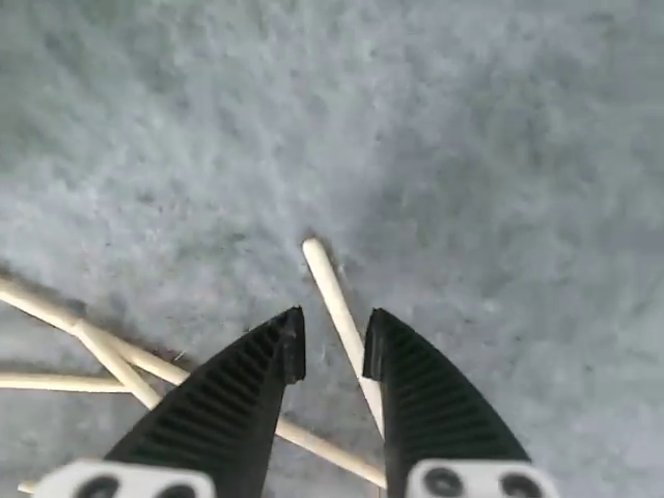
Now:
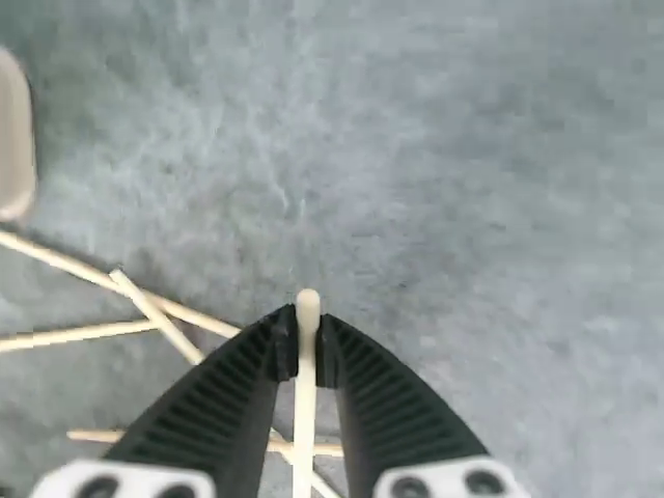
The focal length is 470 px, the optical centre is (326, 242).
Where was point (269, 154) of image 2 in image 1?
[286, 191]
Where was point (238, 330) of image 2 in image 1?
hidden
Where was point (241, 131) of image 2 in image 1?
[248, 157]
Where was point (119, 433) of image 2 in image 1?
hidden
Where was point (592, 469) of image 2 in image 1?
out of view
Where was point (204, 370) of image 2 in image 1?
on the gripper
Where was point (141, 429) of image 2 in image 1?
on the gripper
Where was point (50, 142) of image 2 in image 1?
out of view
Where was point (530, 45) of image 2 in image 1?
out of view
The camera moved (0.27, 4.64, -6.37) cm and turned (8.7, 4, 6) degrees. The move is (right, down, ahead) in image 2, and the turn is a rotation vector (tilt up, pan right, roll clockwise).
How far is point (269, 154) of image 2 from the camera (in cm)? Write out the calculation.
In image 1: (286, 191)
Lens distortion: small
Corrected for the turn = (286, 191) rotated by (-8.7, -4, -6) degrees = (252, 269)
Parallax in y = 269 - 154 = 115 px
Pixels from centre = 269 - 242 = 27 px
Depth = (focal length * move down - pixels from centre * move ahead) / parallax = (470 * 4.64 - 27 * (-6.37)) / 115 = (2180.8 - (-171.99)) / 115 = 2352.79 / 115 = 20.5 cm
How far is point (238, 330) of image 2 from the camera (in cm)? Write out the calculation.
In image 1: hidden, so can't triangulate
Depth by eye ~ 22.8 cm
